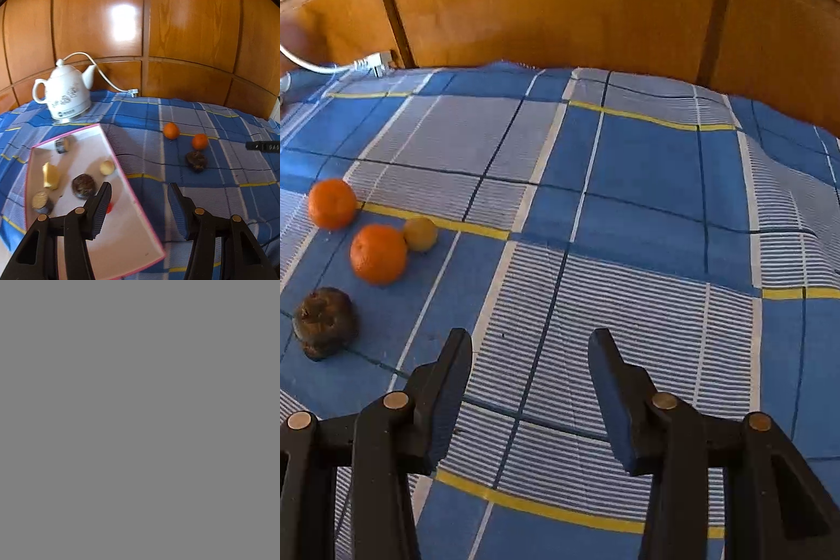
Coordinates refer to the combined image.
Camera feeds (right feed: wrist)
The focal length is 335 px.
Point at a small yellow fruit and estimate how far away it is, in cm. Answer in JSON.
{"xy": [421, 233], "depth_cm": 21.3}
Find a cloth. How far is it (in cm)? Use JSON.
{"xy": [645, 172], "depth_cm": 24.2}
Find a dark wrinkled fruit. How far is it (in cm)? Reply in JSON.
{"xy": [325, 323], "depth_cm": 17.4}
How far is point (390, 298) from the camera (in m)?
0.205
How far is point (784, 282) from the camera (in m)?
0.178
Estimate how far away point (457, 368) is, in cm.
9.5
